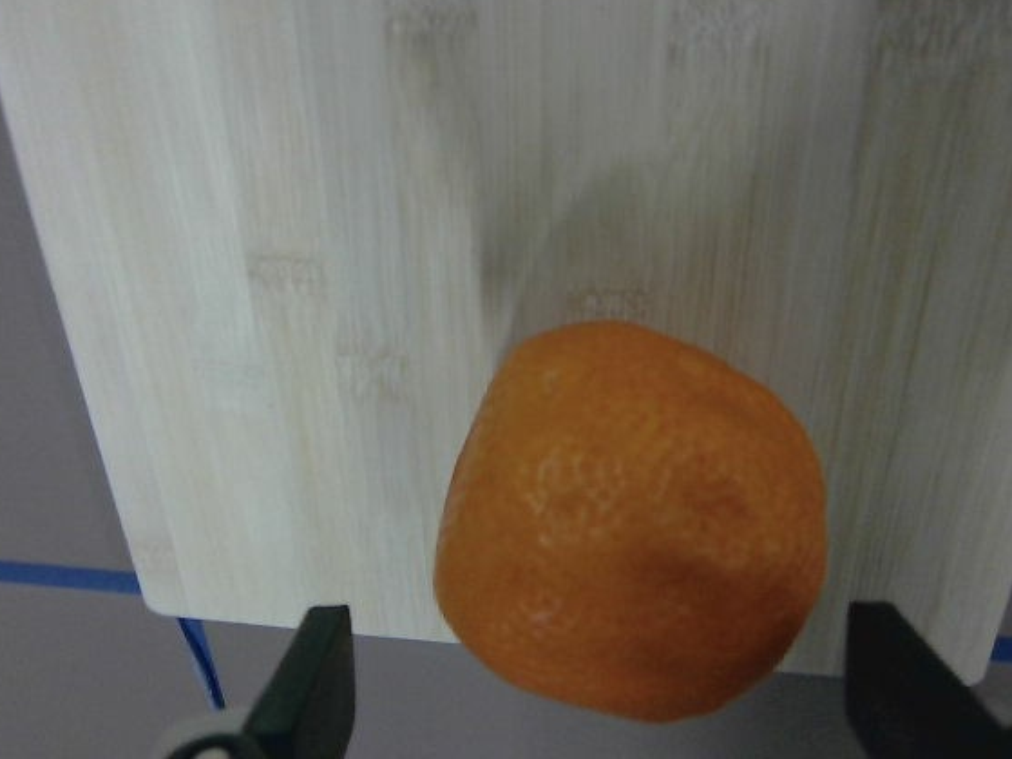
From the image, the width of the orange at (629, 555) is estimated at 0.069 metres.
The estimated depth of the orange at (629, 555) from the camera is 0.136 metres.
